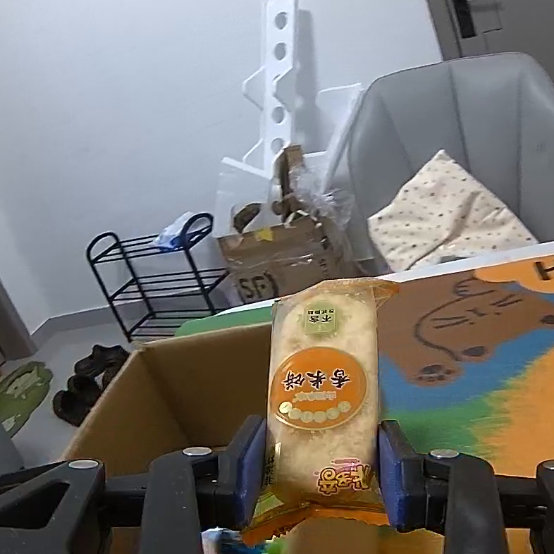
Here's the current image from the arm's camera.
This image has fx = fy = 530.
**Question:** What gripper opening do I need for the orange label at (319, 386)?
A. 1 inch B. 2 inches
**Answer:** A

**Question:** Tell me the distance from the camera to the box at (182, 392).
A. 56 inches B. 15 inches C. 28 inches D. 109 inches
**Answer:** B

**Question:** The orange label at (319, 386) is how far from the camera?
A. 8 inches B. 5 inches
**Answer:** B

